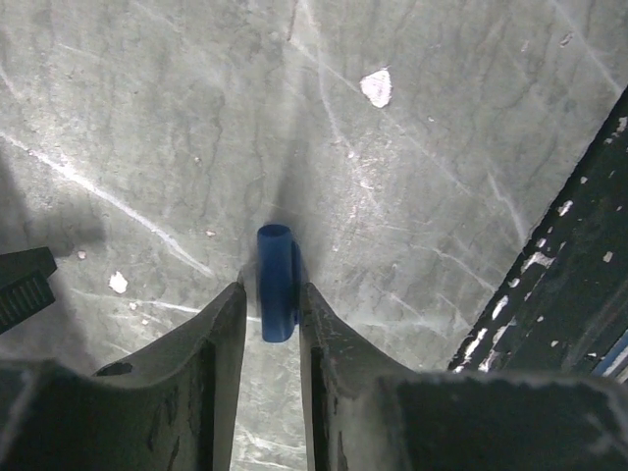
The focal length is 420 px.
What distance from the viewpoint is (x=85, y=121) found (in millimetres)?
117

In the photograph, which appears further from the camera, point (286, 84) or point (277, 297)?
point (277, 297)

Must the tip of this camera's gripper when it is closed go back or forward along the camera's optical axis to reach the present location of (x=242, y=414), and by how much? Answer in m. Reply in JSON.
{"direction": "forward", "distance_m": 0.030}

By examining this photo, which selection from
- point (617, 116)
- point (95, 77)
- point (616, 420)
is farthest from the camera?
point (617, 116)

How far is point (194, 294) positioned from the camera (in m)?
0.148

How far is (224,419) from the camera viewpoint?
0.322 ft

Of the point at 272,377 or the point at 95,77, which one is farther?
the point at 272,377

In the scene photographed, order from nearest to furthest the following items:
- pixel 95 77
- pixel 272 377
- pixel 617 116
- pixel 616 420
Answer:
pixel 616 420 < pixel 95 77 < pixel 617 116 < pixel 272 377

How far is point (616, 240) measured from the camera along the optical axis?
155 mm

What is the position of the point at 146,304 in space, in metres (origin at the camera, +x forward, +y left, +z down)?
(0.148, 0.060, 0.025)

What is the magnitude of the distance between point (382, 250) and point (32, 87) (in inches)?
4.60

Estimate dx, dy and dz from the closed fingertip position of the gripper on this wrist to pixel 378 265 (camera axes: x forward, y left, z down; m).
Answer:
(0.002, -0.037, -0.008)

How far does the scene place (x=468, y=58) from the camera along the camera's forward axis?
0.400ft

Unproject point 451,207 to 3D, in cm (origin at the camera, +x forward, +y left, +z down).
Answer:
(14.3, -4.6, -0.9)

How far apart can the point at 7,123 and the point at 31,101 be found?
0.010 metres

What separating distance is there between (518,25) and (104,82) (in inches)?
4.54

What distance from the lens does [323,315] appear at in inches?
4.25

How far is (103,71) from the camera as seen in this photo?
0.368 ft

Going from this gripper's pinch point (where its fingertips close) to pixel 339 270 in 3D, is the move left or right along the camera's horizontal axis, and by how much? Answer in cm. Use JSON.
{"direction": "right", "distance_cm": 2.3}

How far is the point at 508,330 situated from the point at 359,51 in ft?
0.396

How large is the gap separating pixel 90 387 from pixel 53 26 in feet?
0.352

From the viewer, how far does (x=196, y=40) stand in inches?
4.40

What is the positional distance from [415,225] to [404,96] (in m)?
0.043

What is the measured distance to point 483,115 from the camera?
0.426ft

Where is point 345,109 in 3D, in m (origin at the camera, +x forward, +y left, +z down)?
(0.125, -0.009, -0.037)

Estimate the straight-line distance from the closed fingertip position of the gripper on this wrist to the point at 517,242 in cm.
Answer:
8.8

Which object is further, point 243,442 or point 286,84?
point 243,442
